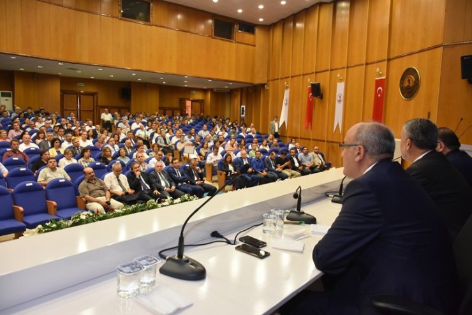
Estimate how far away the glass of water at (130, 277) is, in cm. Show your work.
Opposite edges: (130, 261), (130, 297)
Actual size ~ 15.3 cm
Size in pixels = 297 - 261 = 36 px
Focal length ~ 330 px
Depth = focal length * actual size / size in pixels = 330 * 15.3 / 36 = 140.2 cm
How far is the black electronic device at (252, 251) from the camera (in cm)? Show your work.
Opposite edges: (237, 245), (267, 256)
Actual size ~ 18.7 cm
Size in pixels = sqrt((267 - 237)**2 + (256 - 245)**2) = 32 px
Depth = focal length * actual size / size in pixels = 330 * 18.7 / 32 = 192.8 cm
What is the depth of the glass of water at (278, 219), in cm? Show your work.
Opposite edges: (278, 209), (278, 228)
Actual size ~ 13.9 cm
Size in pixels = 228 - 209 = 19 px
Depth = focal length * actual size / size in pixels = 330 * 13.9 / 19 = 241.4 cm
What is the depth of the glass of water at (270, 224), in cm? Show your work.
Opposite edges: (269, 212), (269, 234)
Actual size ~ 15.1 cm
Size in pixels = 234 - 212 = 22 px
Depth = focal length * actual size / size in pixels = 330 * 15.1 / 22 = 226.5 cm
